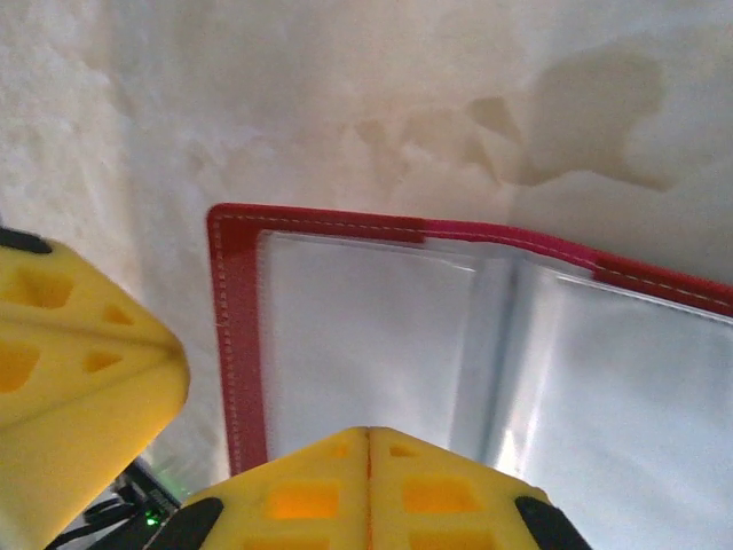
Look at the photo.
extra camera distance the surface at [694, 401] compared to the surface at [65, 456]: 0.025 metres
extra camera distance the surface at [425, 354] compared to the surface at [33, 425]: 0.070 metres
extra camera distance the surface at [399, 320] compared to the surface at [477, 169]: 0.026 metres
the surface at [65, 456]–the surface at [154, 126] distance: 0.172 metres
